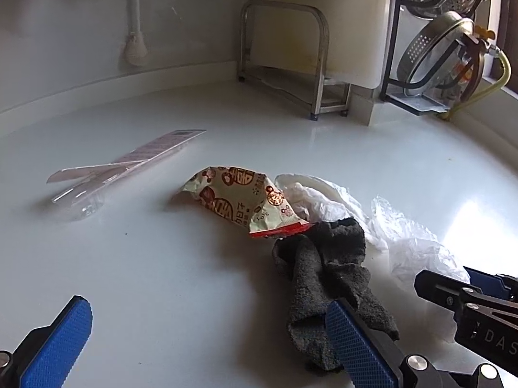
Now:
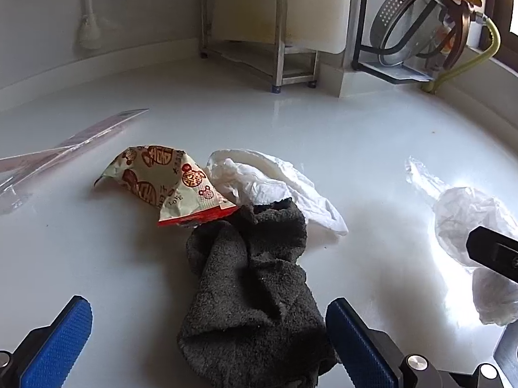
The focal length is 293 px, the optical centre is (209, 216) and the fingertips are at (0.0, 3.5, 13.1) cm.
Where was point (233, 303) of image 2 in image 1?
[321, 296]
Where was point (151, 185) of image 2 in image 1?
[228, 202]
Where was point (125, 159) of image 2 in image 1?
[205, 177]
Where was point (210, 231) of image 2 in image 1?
[290, 242]
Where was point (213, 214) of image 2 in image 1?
[295, 229]
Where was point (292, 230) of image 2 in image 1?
[356, 242]
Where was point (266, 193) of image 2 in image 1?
[331, 213]
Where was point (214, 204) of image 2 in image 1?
[294, 220]
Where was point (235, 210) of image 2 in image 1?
[311, 226]
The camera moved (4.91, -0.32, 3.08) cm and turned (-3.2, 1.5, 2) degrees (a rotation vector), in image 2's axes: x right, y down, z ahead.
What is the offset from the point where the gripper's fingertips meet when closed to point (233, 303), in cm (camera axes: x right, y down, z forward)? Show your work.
Same point in image 1: (321, 296)
Lens distortion: too large to triangulate
Estimated depth: about 11.6 cm
Right of the camera = (x - centre x) * depth / focal length = (233 - 209) * 11.6 / 293 = 1.0 cm
Down from the camera = (y - centre y) * depth / focal length = (303 - 216) * 11.6 / 293 = 3.4 cm
Offset = (right, down, depth) - fingertips = (1.0, 3.4, 11.6) - (0.0, 3.5, 13.1) = (1.0, -0.1, -1.5) cm
Is that point where the fingertips would close? yes
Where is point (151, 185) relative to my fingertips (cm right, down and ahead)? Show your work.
Same point in image 1: (228, 202)
Lens distortion: small
Without the rotation = (228, 202) rotated by (3.2, -1.5, -2) degrees = (220, 185)
Disparity in x = 220 - 151 = 69 px
Pixels from centre = 220 - 209 = 11 px
Depth = (focal length * move right - pixels from centre * move ahead) / disparity = (293 * 4.91 - 11 * 3.08) / 69 = (1438.63 - 33.88) / 69 = 1404.75 / 69 = 20.4 cm
Right of the camera = (x - centre x) * depth / focal length = (151 - 209) * 20.4 / 293 = -4.0 cm
Down from the camera = (y - centre y) * depth / focal length = (185 - 216) * 20.4 / 293 = -2.2 cm
Offset = (right, down, depth) - fingertips = (-4.0, -2.2, 20.4) - (0.0, 3.5, 13.1) = (-4.0, -5.7, 7.3) cm
Is that point where the fingertips would close? no
